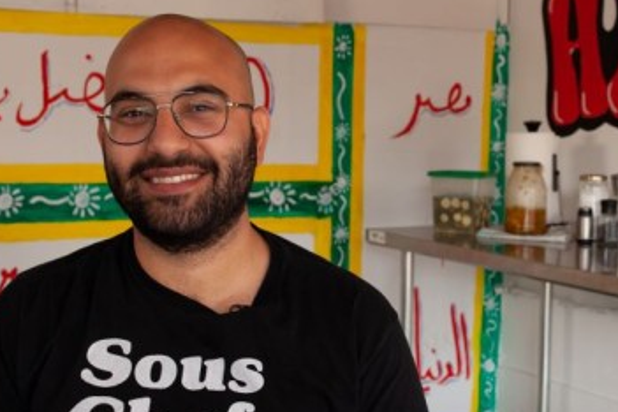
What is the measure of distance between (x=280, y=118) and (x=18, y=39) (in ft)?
2.51

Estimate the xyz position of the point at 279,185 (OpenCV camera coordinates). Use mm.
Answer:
(-85, -58, 3458)

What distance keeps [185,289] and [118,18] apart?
1.73m

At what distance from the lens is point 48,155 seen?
3143mm

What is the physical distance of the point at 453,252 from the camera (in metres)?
2.95

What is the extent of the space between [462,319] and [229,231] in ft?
7.51

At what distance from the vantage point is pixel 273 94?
3.43m

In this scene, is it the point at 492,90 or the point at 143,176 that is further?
the point at 492,90

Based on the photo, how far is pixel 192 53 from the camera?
5.18ft

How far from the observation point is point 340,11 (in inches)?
141

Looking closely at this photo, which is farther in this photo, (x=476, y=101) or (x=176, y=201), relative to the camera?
(x=476, y=101)

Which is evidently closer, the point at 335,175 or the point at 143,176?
the point at 143,176

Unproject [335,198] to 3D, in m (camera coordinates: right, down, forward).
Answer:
(0.08, -0.02, 3.56)

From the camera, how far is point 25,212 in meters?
3.12

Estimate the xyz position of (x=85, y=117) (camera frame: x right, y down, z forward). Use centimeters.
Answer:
(-58, -23, 319)

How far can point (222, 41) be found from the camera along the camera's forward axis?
5.33 ft

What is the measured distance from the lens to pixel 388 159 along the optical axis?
3629 mm

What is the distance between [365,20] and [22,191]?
1.15 m

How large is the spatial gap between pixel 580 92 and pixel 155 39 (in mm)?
2139

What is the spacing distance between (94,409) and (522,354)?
248 cm

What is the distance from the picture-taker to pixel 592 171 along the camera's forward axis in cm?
344
